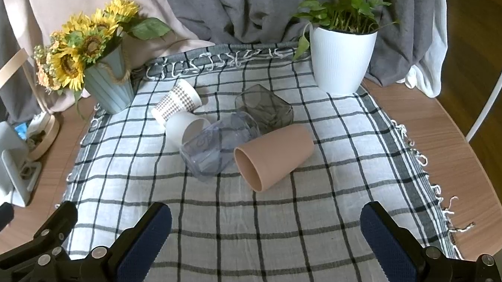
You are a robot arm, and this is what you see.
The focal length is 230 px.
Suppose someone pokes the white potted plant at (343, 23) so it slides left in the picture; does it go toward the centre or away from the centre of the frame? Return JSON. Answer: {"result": "toward the centre"}
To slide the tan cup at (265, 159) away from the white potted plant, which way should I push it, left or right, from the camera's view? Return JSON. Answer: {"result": "left"}
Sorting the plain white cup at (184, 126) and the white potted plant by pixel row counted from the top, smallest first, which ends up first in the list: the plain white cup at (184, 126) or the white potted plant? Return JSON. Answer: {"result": "the white potted plant"}
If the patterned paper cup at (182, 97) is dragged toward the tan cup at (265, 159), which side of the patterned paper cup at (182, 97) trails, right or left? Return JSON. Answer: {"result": "left"}
